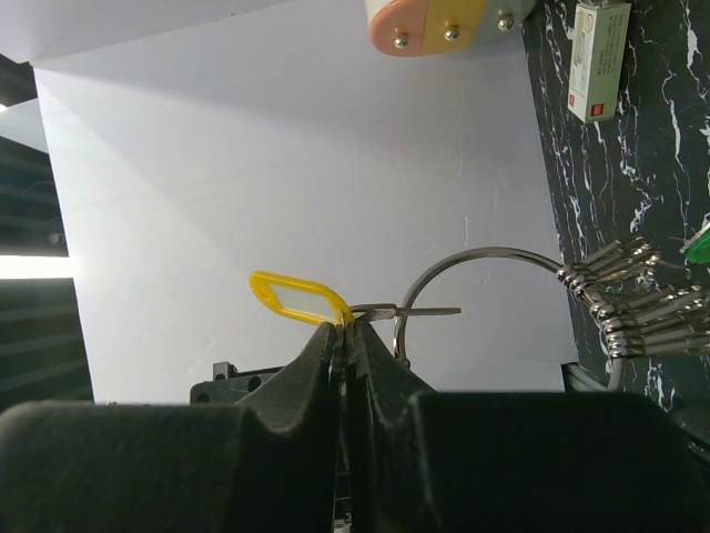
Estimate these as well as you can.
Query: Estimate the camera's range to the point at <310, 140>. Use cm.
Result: about 80.8 cm
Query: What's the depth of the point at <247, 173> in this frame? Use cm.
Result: about 82.6 cm
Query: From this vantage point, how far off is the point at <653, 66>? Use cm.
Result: about 39.7 cm
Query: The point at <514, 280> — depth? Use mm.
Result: about 778 mm
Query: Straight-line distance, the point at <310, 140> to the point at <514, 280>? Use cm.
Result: about 45.0 cm
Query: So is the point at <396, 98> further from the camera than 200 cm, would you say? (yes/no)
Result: no
